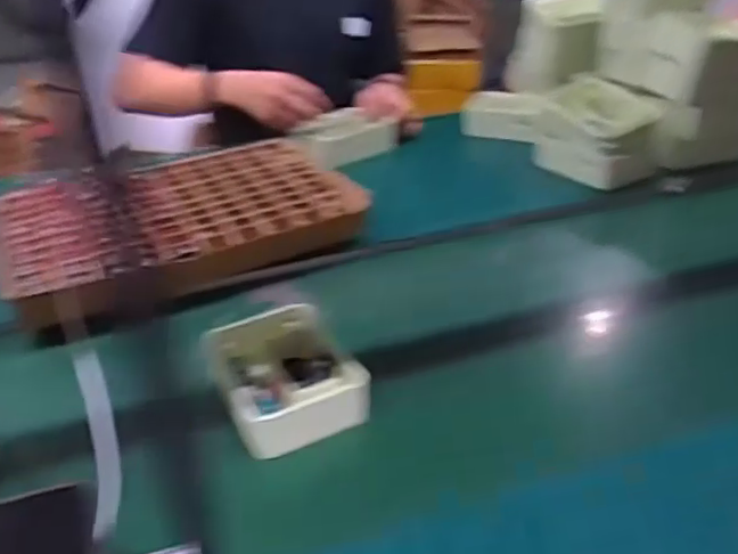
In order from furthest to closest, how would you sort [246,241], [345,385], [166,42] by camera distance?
[166,42] → [246,241] → [345,385]

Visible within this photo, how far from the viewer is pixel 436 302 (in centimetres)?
87.4

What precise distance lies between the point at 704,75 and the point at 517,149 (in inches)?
10.77

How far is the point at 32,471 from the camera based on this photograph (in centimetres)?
52.8

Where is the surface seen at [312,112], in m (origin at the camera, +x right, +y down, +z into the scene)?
(-0.084, -0.244, 1.051)

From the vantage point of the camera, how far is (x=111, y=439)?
48.0 cm

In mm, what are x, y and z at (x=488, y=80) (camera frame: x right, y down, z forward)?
(382, -630, 2274)

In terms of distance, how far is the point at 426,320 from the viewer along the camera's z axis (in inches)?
34.64

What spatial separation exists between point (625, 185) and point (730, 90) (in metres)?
0.182

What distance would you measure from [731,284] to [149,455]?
2.324ft

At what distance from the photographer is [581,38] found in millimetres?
1139

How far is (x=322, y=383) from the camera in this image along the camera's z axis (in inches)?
24.70

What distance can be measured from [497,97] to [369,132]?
0.690 feet

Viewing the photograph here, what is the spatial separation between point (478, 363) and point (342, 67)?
73.0 cm

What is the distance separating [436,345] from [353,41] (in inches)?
27.27

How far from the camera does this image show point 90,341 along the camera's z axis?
788 mm

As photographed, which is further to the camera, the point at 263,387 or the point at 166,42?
the point at 166,42

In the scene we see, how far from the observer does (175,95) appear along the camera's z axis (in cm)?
113.4

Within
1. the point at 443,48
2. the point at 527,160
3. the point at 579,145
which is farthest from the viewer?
the point at 443,48

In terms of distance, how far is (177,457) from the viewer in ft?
2.225

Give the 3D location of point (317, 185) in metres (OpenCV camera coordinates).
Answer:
(-0.068, -0.120, 0.931)

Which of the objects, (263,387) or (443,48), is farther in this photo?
(443,48)

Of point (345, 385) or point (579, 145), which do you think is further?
point (579, 145)
